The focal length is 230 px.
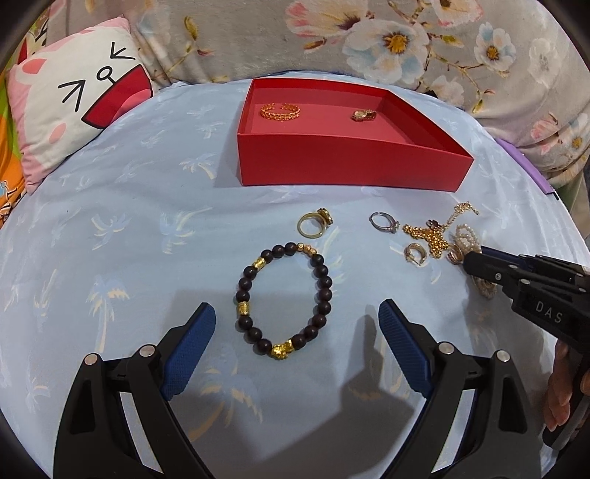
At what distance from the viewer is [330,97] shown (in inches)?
13.06

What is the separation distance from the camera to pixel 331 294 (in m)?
0.12

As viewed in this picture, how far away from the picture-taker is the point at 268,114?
28.2 cm

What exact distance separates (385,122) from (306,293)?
0.33 metres

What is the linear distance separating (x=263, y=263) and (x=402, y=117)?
1.076ft

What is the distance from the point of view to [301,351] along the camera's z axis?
10.8 centimetres

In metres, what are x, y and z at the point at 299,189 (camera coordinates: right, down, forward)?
(0.004, -0.042, 0.189)

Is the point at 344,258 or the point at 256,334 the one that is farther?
the point at 344,258

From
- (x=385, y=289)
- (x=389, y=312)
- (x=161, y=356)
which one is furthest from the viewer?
(x=385, y=289)

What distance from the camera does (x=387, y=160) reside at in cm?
17.7

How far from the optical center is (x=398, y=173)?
0.623 ft

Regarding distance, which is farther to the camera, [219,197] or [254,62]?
[254,62]

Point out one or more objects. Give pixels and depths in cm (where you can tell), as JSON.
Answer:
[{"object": "dark bead bracelet", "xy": [284, 299]}, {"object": "silver ring", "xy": [383, 223]}, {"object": "gold bangle", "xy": [280, 111]}, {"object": "red tray", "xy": [346, 168], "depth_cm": 18.2}, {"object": "pink cat pillow", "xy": [74, 107]}, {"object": "gold ring", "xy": [313, 225]}]

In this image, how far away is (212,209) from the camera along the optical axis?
16.7 cm

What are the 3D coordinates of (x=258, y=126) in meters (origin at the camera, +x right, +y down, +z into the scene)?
(-0.048, -0.147, 0.267)

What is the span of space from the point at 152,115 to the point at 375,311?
44.6cm

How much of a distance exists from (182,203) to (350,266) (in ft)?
0.46

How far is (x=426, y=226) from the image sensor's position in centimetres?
17.4
